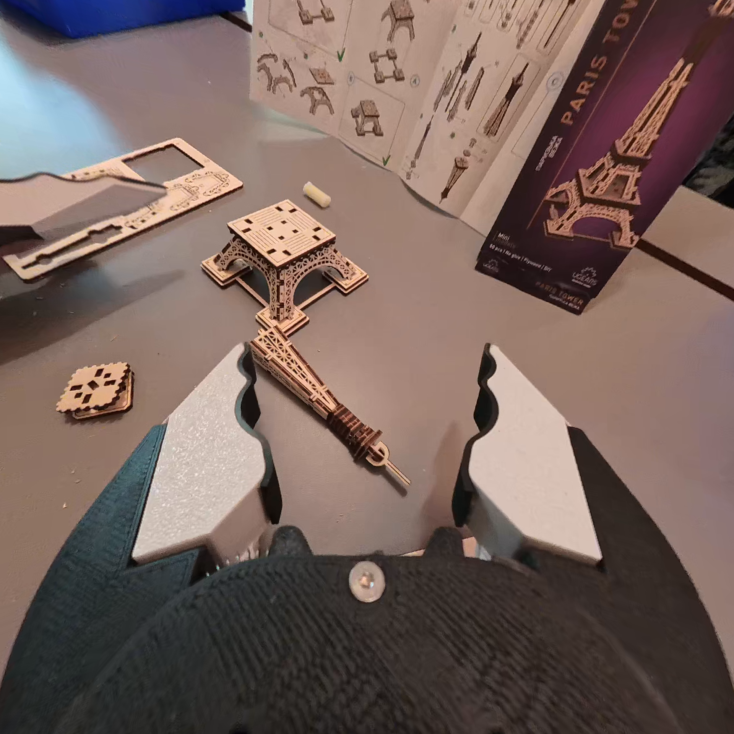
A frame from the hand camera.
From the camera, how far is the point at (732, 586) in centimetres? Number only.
15.7
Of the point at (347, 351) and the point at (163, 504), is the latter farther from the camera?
no
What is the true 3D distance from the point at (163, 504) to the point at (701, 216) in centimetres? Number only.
53.1
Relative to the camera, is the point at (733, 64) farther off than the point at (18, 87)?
no
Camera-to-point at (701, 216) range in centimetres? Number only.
33.9
